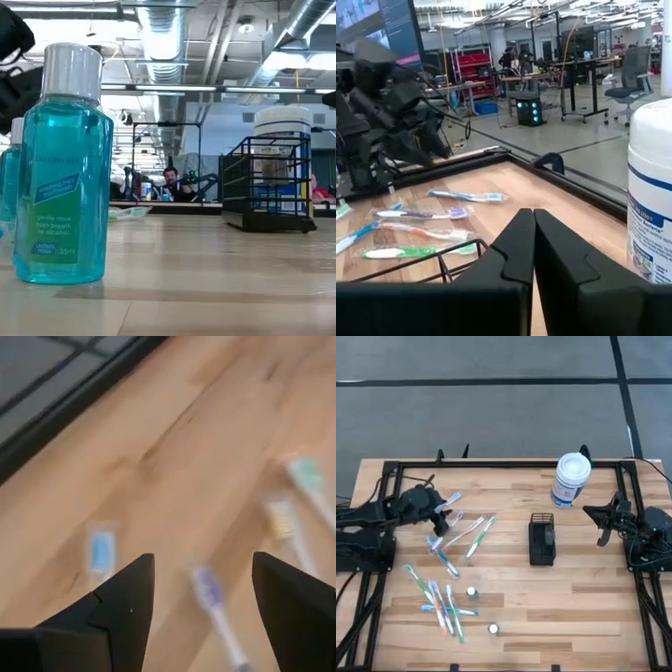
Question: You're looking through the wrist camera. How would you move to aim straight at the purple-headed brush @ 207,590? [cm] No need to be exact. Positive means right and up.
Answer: 1, -7

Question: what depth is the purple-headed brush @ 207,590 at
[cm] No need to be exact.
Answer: 20

